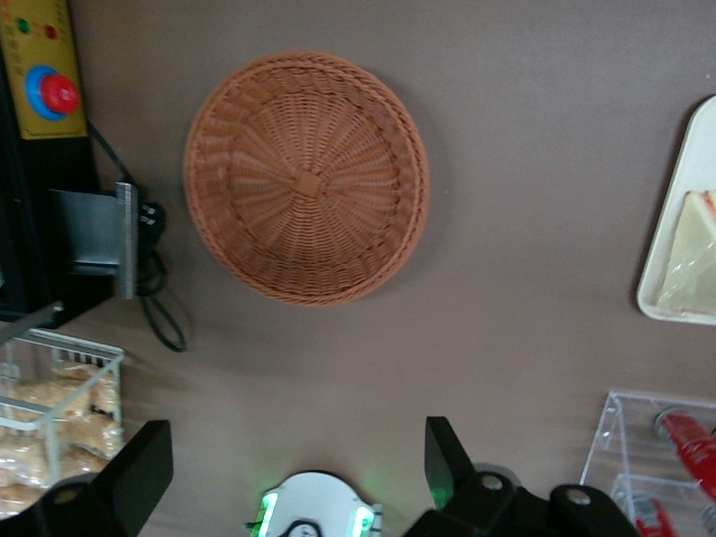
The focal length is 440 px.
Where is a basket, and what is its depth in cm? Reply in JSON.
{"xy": [307, 179], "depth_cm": 54.4}
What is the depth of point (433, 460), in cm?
13.2
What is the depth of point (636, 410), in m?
0.60
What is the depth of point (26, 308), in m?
0.52
